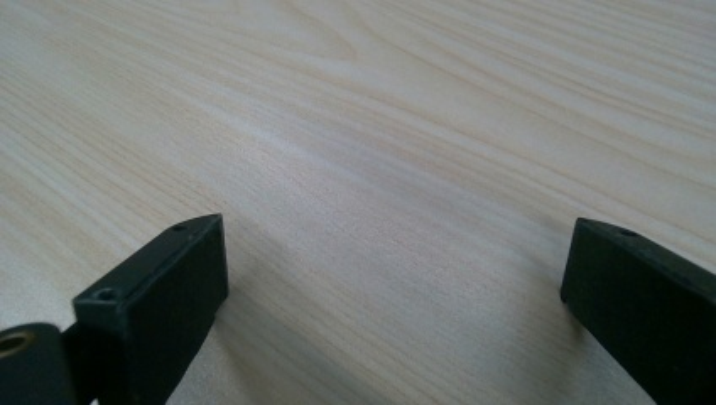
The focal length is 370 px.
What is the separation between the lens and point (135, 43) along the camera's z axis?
0.145 metres

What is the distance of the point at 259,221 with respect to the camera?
0.358ft

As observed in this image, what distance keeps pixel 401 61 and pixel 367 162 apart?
0.048 metres

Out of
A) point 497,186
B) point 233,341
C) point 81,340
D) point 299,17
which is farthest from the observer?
point 299,17

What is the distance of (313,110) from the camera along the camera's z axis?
0.129 meters

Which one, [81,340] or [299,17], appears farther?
[299,17]

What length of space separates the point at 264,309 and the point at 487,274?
62 mm

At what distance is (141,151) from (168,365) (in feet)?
0.278

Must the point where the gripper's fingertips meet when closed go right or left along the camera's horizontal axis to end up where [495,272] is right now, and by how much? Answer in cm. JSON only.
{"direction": "right", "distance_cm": 3.0}

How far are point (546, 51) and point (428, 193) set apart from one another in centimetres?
8.3

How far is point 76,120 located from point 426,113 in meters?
0.122

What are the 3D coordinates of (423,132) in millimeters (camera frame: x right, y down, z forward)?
(22, -24, 125)

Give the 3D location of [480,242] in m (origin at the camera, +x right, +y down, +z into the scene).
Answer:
(0.036, 0.012, 0.106)

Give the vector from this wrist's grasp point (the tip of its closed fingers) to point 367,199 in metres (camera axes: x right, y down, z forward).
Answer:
(-0.006, -0.007, 0.000)

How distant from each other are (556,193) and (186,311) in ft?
0.351

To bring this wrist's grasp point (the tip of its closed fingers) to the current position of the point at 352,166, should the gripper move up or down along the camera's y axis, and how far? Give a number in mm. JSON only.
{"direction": "up", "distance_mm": 18}

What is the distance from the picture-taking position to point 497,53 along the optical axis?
5.63 inches

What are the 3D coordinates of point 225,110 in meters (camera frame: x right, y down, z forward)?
(-0.046, -0.032, 0.129)

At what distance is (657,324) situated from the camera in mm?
63

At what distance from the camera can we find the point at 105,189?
0.114 metres

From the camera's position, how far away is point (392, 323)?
0.315 feet

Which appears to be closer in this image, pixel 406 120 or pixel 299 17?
pixel 406 120

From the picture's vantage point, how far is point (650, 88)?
0.440 feet

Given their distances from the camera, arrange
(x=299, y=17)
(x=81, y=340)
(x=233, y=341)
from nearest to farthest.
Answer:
1. (x=81, y=340)
2. (x=233, y=341)
3. (x=299, y=17)

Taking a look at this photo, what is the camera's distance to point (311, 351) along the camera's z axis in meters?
0.093

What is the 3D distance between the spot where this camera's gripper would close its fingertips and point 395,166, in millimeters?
20
